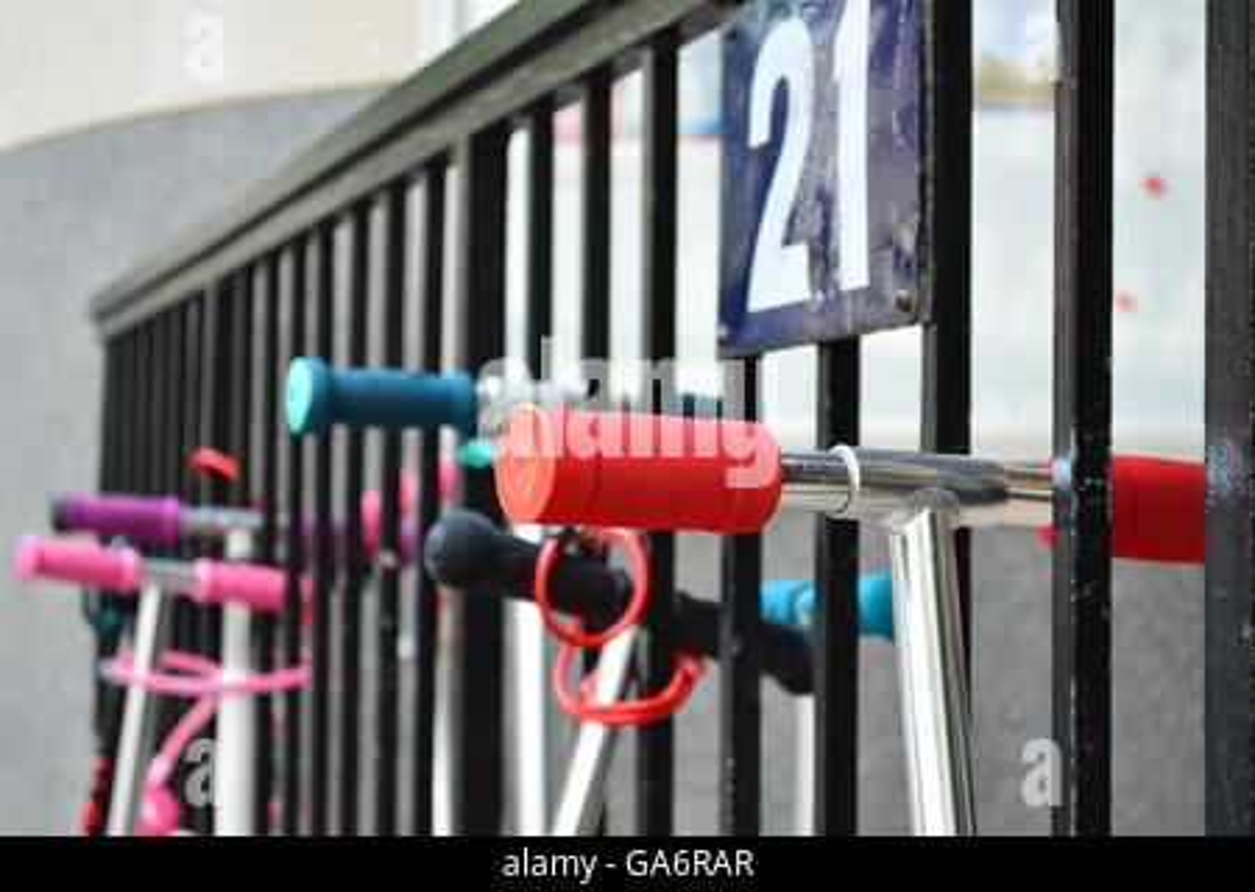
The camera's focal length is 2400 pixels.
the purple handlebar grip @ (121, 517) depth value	1.81 m
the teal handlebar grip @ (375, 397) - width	0.03 m
